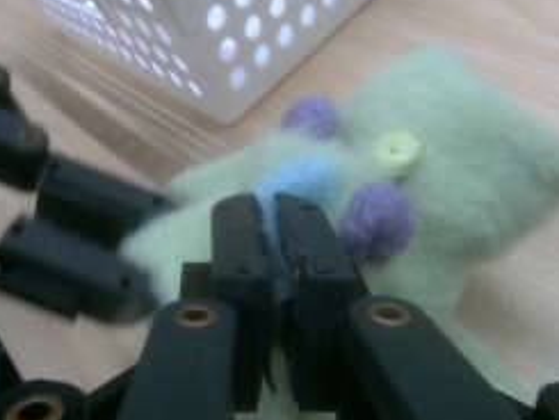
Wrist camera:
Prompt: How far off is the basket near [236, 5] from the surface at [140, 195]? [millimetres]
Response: Somewhere around 100 mm.

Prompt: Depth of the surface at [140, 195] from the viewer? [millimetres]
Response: It's about 126 mm away.

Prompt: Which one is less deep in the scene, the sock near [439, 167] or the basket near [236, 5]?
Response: the sock

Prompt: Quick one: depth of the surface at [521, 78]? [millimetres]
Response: It's 203 mm away.

